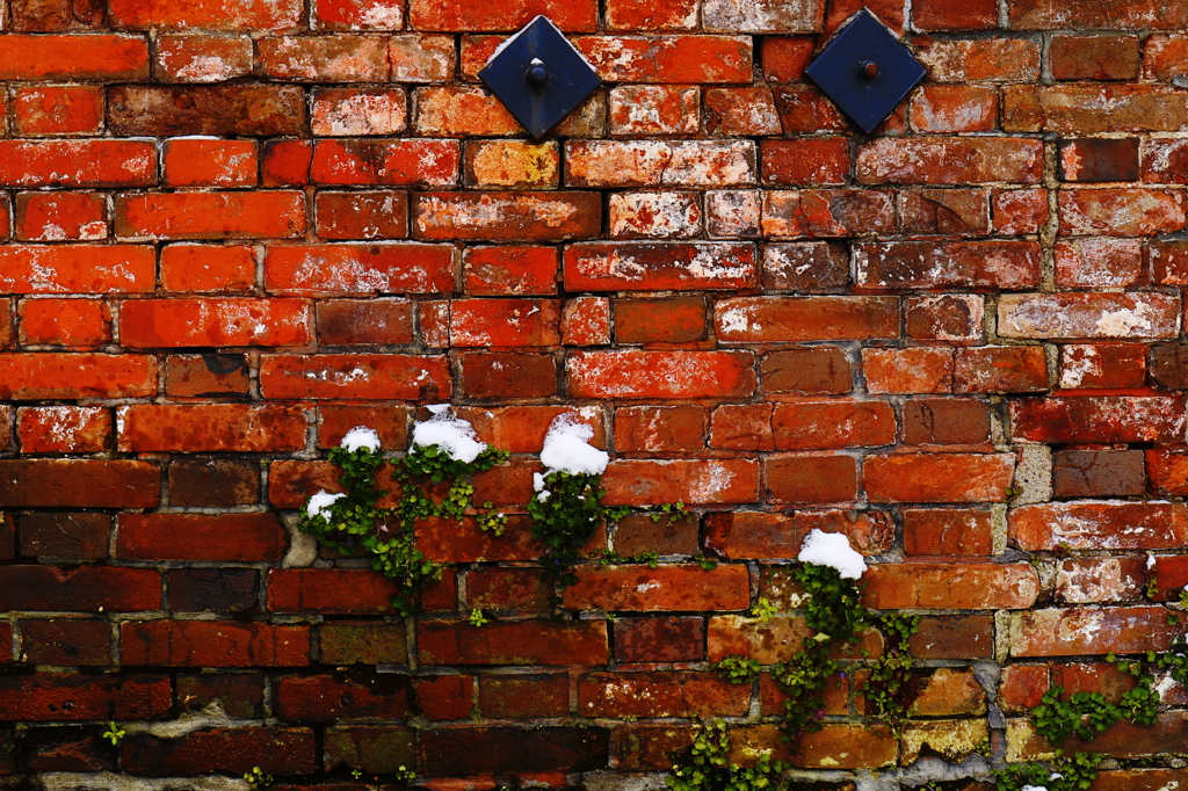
### How long is the red brick at (207, 110), measured along its longest visible side (centimeters)? Just the number.
21.9

### how wide is the black metal plate at (850, 78), more than 18 centimetres? Return a boolean.
false

### Give the true size of the white snow clump at (832, 553) along its longest axis. (in centimeters) Just the number.
7.6

